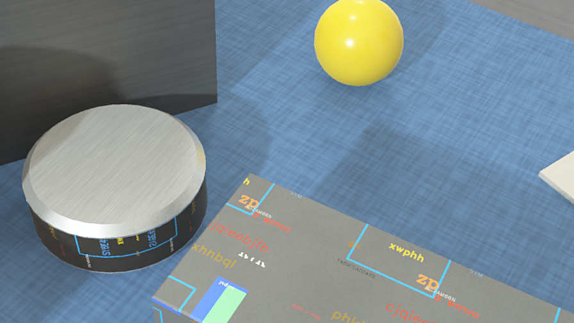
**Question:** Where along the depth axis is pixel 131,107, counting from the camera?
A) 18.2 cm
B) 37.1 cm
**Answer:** B

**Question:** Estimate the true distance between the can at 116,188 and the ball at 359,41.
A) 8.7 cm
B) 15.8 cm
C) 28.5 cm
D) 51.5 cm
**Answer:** B

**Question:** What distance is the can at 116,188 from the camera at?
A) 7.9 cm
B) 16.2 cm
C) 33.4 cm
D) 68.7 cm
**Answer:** C

